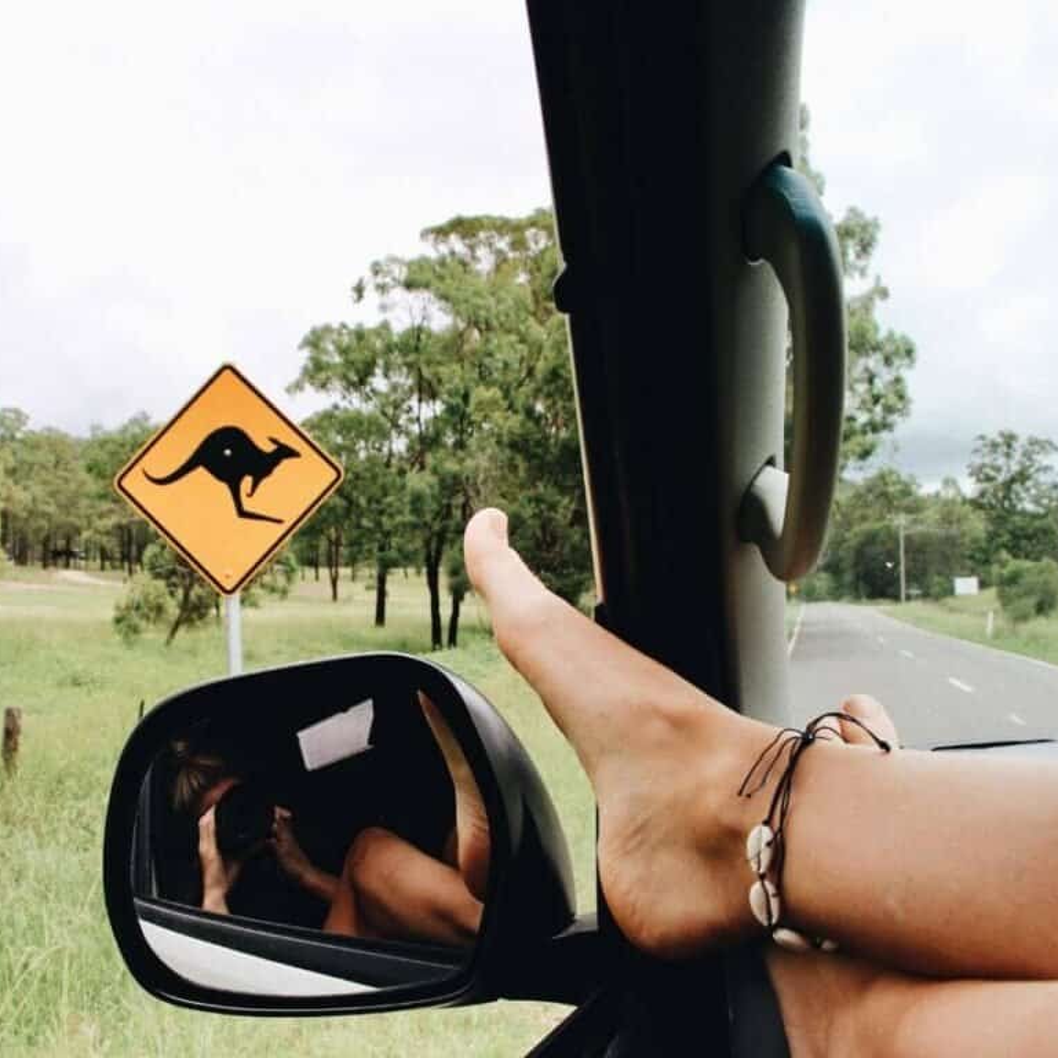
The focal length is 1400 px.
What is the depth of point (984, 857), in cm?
47.6
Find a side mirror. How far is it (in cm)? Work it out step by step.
Position in the image: (332, 845)
Edges: (104, 836), (565, 849)
Span in the image = √((565 - 104)² + (849 - 836)²) = 461 px
Real span ≈ 24.8 cm
Depth = focal length × real span / span in the image = 1400 × 24.8 / 461 = 75.3 cm
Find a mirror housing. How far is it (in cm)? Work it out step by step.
Position in the image: (386, 966)
Edges: (106, 835), (572, 882)
Span in the image = √((572 - 106)² + (882 - 835)²) = 468 px
Real span ≈ 23.7 cm
Depth = focal length × real span / span in the image = 1400 × 23.7 / 468 = 70.9 cm
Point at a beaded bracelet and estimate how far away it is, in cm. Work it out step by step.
Position in the image: (773, 825)
Edges: (770, 936), (809, 721)
Span in the image = √((809 - 770)² + (936 - 721)²) = 219 px
Real span ≈ 8.2 cm
Depth = focal length × real span / span in the image = 1400 × 8.2 / 219 = 52.4 cm
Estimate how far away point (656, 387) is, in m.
0.729
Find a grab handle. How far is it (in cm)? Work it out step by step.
Position in the image: (816, 368)
Edges: (795, 577), (801, 174)
Span in the image = √((801 - 795)² + (577 - 174)²) = 403 px
Real span ≈ 19.1 cm
Depth = focal length × real span / span in the image = 1400 × 19.1 / 403 = 66.4 cm
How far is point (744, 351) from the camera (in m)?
0.728
